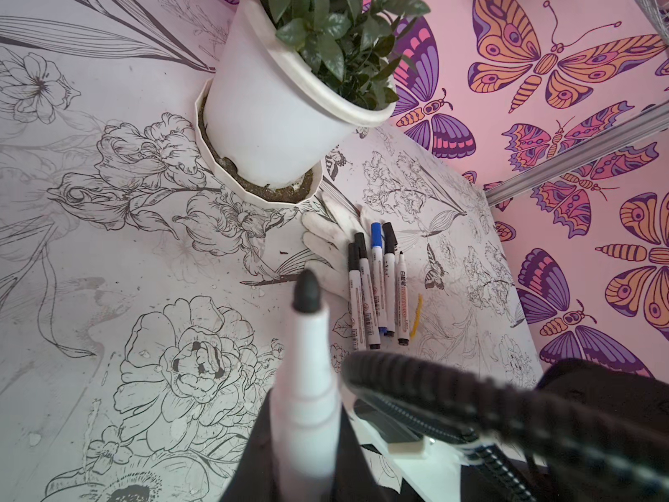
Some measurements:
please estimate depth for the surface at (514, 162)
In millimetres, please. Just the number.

760

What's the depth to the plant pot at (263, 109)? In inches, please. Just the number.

8.8

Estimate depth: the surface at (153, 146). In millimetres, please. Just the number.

245

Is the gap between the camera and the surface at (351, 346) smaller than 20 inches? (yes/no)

yes

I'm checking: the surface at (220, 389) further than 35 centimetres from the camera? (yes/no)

no

